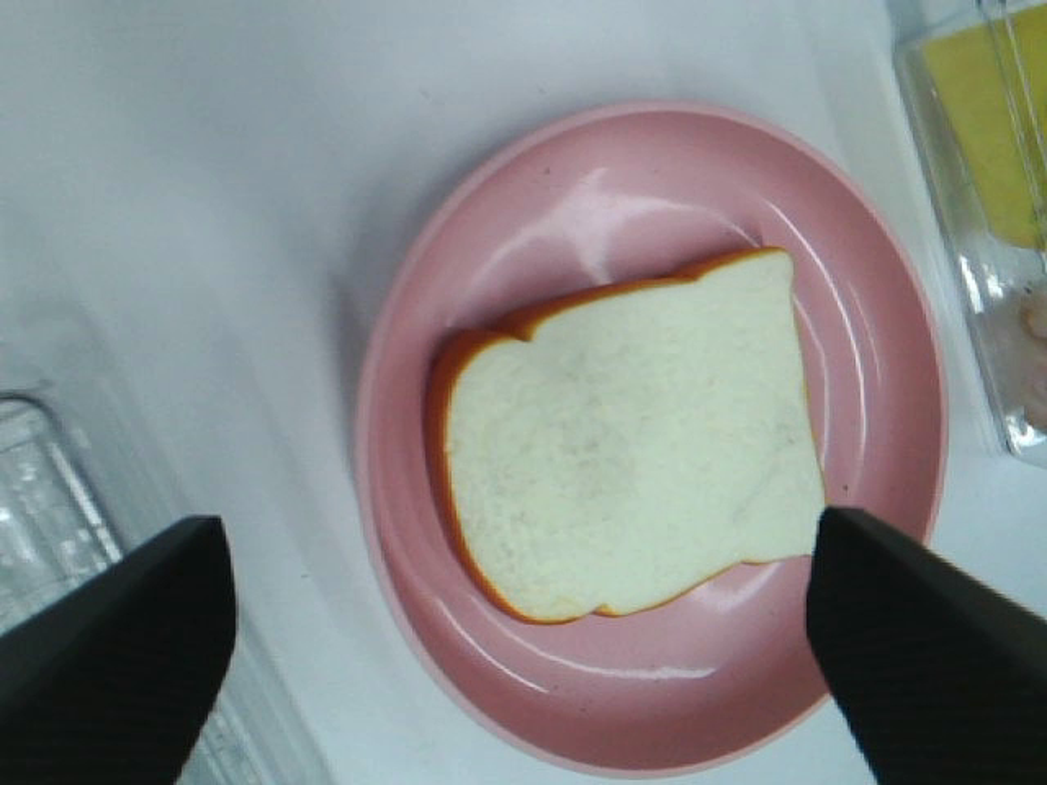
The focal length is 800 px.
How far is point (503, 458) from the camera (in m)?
0.242
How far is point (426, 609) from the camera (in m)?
0.242
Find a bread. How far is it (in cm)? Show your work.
Pixel: (619, 440)
Edges: (436, 494), (805, 402)
Apparent size = √((805 - 436)² + (494 - 402)²) = 380 px
Physical size ≈ 12.8 cm
Depth = focal length · physical size / apparent size = 800 · 12.8 / 380 = 26.9 cm
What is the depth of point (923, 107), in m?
0.314
